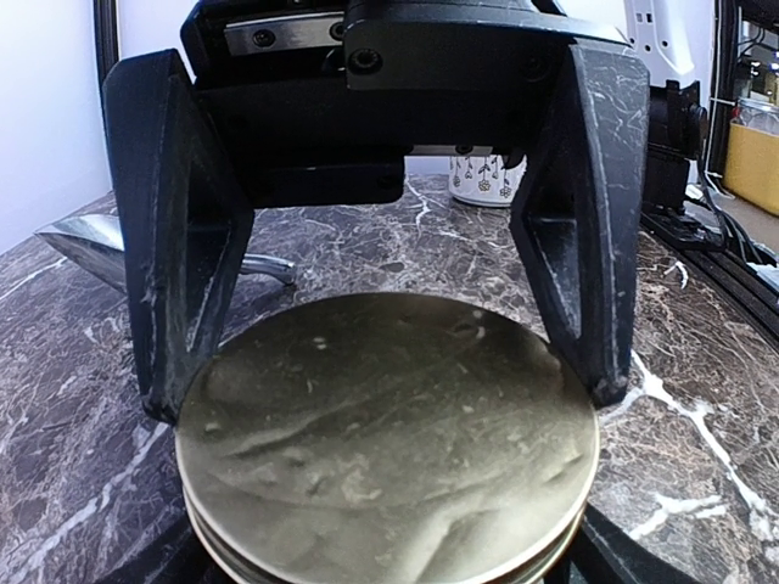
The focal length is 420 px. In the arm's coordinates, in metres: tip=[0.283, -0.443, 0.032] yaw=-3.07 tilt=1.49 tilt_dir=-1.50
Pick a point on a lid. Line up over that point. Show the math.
Lid: at (402, 438)
Where the gripper would land: (388, 515)
Offset right in the image ≈ 0.002 m
Offset up in the image ≈ -0.008 m (measured in the arm's xy plane; from this camera angle, the point appears above the landing spot)
Image right, in the arm's axes = (cos(yaw), sin(yaw)) = (cos(-3.07), sin(-3.07)) = (-0.997, -0.072)
Image up, in the arm's axes = (-sin(yaw), cos(yaw)) = (0.072, -0.997)
Move = offset right × image right + offset up × image up = 0.002 × (-0.997, -0.072) + (-0.008) × (0.072, -0.997) = (-0.003, 0.008) m
Goal = tip + move = (0.283, -0.443) + (-0.003, 0.008) = (0.280, -0.435) m
Distance to move = √((-0.003)² + 0.008²) = 0.009 m
Lined up before the move (within 0.02 m)? 0.009 < 0.02, so yes
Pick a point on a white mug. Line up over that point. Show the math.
White mug: at (480, 181)
Where the gripper would land: (388, 515)
Offset right in the image ≈ 0.094 m
Offset up in the image ≈ 0.333 m
Image right, in the arm's axes = (cos(yaw), sin(yaw)) = (cos(-3.07), sin(-3.07)) = (-0.997, -0.072)
Image up, in the arm's axes = (-sin(yaw), cos(yaw)) = (0.072, -0.997)
Move = offset right × image right + offset up × image up = 0.094 × (-0.997, -0.072) + 0.333 × (0.072, -0.997) = (-0.070, -0.339) m
Goal = tip + move = (0.283, -0.443) + (-0.070, -0.339) = (0.213, -0.782) m
Distance to move = √((-0.070)² + (-0.339)²) = 0.346 m
Lined up before the move (within 0.02 m)? 0.346 ≥ 0.02, so no
